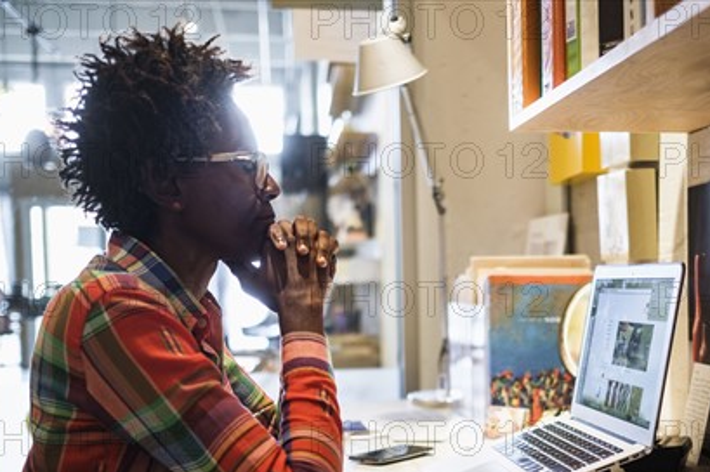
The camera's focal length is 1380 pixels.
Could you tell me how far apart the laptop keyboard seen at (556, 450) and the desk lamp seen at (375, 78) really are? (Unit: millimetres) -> 837 millimetres.
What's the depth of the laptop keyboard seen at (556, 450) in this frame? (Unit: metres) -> 1.592 metres.
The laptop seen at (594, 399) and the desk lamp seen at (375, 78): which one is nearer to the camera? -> The laptop.
